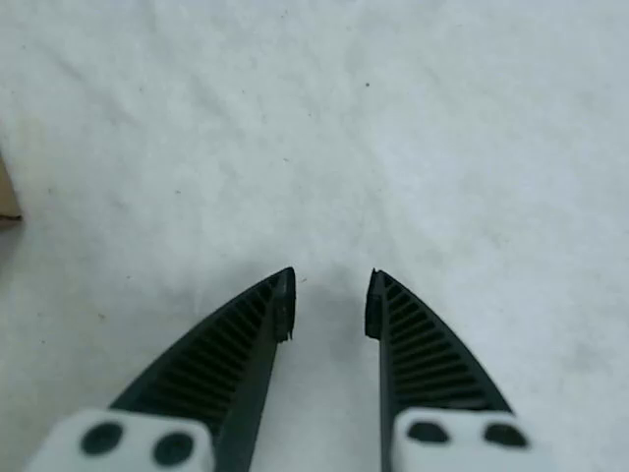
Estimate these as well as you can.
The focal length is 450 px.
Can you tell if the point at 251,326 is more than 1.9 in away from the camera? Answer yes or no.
Yes
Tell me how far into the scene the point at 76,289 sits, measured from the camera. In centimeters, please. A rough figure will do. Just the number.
15
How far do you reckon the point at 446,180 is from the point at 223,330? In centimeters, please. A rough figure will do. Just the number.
9
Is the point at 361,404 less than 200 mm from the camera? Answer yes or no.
Yes
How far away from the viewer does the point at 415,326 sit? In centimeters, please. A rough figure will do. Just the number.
11
